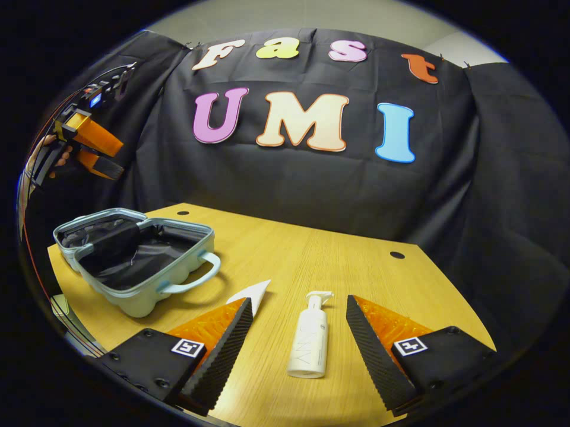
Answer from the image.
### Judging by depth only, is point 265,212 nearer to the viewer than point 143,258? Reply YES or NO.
NO.

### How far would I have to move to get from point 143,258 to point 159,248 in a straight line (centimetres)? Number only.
6.6

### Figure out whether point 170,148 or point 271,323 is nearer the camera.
point 271,323

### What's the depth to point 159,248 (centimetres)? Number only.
38.9

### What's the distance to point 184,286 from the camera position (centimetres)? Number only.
26.0

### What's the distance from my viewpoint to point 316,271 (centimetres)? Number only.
43.7

